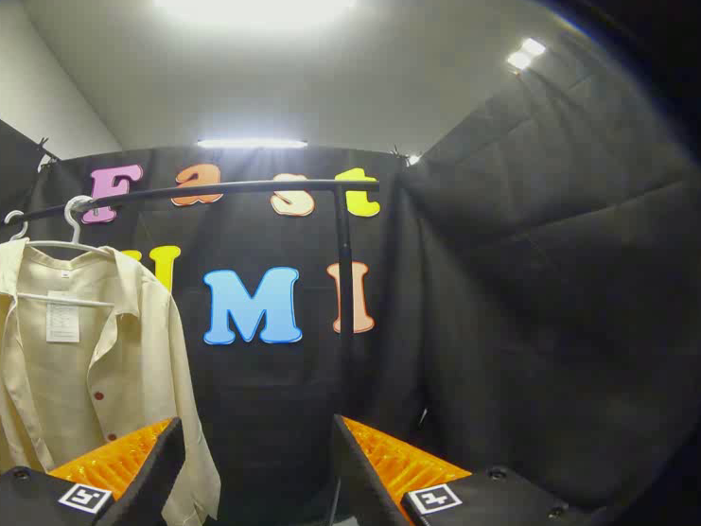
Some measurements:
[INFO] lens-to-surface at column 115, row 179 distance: 979 millimeters
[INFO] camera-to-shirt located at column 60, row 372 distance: 257 millimeters
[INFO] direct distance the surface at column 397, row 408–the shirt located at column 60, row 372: 1064 millimeters
